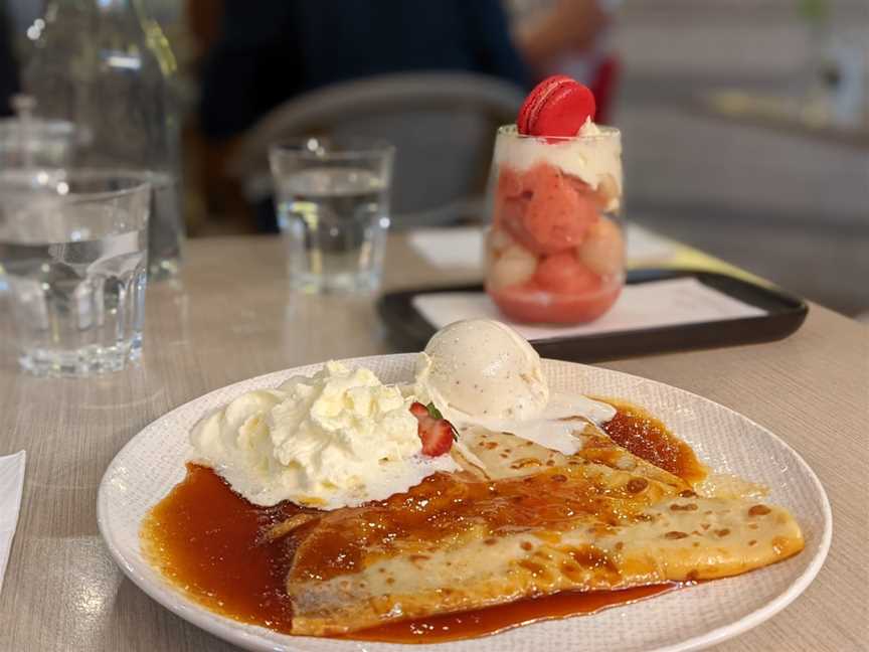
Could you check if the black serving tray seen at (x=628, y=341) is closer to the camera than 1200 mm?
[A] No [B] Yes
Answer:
[B] Yes
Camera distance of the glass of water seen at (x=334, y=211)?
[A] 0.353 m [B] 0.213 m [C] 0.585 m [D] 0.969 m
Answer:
[D] 0.969 m
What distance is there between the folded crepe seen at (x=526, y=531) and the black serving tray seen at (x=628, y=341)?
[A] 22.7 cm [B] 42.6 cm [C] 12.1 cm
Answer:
[A] 22.7 cm
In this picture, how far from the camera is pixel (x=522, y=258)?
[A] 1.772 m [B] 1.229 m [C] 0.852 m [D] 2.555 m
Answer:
[C] 0.852 m
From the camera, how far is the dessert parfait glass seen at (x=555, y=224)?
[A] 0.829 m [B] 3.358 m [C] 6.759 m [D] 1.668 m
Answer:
[A] 0.829 m
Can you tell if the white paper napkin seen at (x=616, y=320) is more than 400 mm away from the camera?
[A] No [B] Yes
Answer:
[B] Yes
